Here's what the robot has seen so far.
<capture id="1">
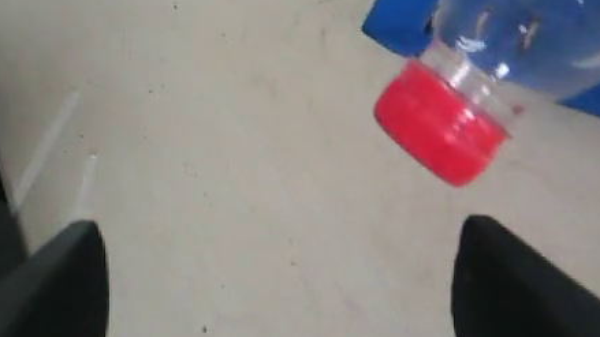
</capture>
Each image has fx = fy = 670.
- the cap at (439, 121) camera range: 16.4 centimeters
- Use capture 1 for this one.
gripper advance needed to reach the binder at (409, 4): 14.8 centimeters
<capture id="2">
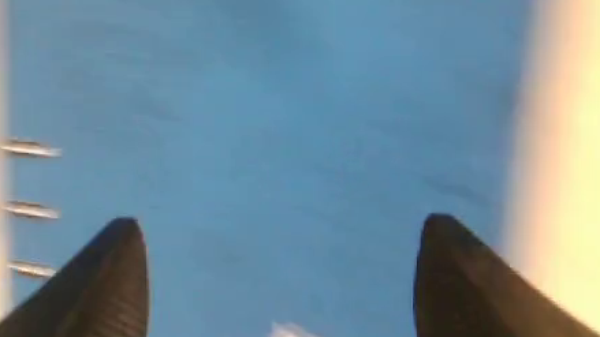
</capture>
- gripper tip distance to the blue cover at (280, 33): 7.0 centimeters
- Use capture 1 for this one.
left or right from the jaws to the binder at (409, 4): right
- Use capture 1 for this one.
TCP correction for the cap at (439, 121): right 4.0 centimeters / up 0.7 centimeters
